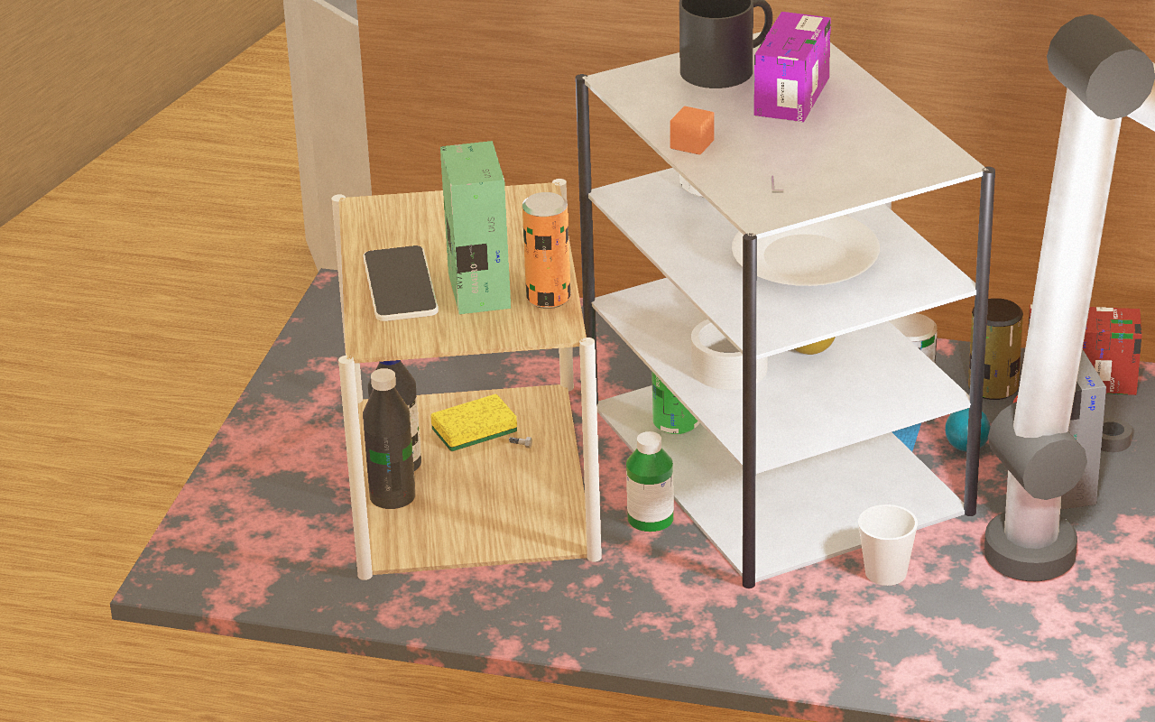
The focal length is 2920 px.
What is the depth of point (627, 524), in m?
3.632
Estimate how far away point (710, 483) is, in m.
3.691
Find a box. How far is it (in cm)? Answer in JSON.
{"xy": [791, 66], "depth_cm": 343.4}
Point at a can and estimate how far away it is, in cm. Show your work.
Location: (546, 250)
Edges: (544, 192), (548, 307)
Span in the image = √((548 - 544)² + (307 - 192)²) = 115 px
True span ≈ 14.1 cm
Depth = focal length × true span / span in the image = 2920 × 14.1 / 115 = 358.0 cm
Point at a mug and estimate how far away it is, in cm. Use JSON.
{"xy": [719, 41], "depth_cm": 351.3}
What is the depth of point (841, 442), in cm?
347.6
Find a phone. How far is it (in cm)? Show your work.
Location: (400, 283)
Edges: (370, 289), (429, 277)
Span in the image = √((429 - 370)² + (289 - 277)²) = 60 px
True span ≈ 7.4 cm
Depth = focal length × true span / span in the image = 2920 × 7.4 / 60 = 360.1 cm
